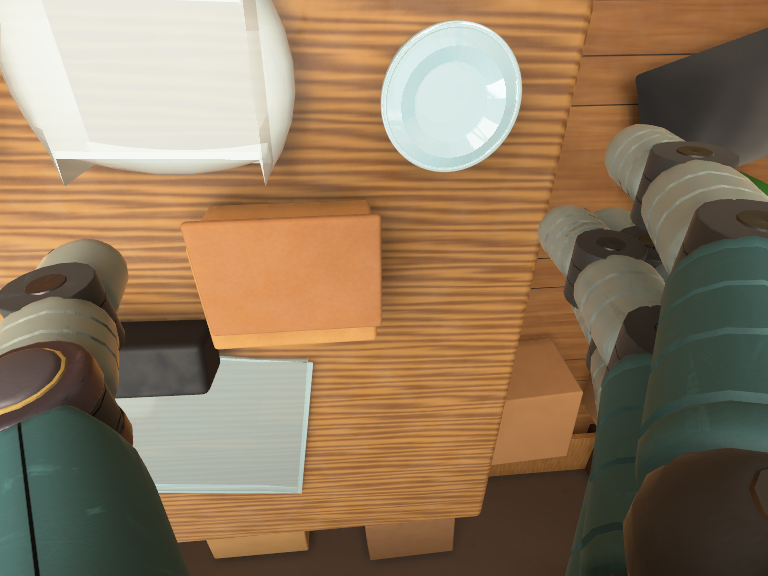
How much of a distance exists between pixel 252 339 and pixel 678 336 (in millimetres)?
563

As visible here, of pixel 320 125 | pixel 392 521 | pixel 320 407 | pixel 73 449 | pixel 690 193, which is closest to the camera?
pixel 73 449

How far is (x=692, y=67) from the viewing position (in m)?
1.154

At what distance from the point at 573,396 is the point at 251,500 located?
3.723 ft

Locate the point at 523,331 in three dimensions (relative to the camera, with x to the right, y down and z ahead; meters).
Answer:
(0.562, 0.175, 1.792)

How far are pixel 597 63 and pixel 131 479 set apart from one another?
1476 mm

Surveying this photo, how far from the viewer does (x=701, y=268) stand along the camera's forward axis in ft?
0.312

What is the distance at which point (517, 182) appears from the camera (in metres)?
0.627

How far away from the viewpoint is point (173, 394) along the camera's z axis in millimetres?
661

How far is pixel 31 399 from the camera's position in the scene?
0.361ft

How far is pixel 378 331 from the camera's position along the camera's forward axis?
760 millimetres

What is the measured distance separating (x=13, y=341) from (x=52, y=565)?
0.083 metres

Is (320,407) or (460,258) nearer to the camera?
(460,258)

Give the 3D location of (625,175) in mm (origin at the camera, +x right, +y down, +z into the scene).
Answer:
(91, -43, 168)

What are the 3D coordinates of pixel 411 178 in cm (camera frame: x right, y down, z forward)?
(3.8, -15.0, 61.0)

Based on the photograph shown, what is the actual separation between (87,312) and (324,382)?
688 millimetres

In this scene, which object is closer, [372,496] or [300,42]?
[300,42]

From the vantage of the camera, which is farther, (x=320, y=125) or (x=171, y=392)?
(x=171, y=392)

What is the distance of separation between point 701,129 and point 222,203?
125.5 cm

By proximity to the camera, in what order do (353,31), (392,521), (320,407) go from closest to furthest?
(353,31) → (320,407) → (392,521)

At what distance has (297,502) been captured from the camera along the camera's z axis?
1033 millimetres

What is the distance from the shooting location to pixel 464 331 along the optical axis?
2.548ft

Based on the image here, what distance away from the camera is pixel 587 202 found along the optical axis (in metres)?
1.486
